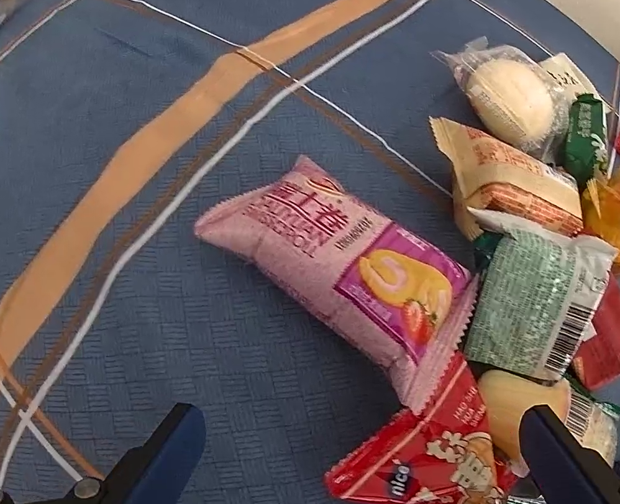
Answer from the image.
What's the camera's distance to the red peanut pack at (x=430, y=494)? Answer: about 9.7 centimetres
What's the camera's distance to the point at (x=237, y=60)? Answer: about 20.4 centimetres
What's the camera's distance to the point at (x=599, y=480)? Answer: about 5.2 centimetres
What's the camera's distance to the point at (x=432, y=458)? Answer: about 10.5 centimetres
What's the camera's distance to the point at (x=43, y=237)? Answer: about 15.3 centimetres
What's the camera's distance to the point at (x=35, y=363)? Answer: about 13.2 centimetres
